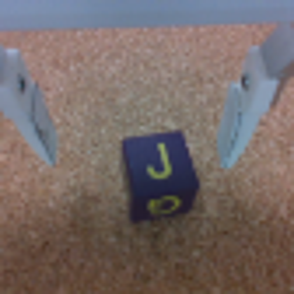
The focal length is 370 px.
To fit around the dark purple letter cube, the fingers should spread 3.2 cm.
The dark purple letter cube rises 3.5 cm from the work surface.
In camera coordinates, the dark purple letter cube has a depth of 18.5 cm.
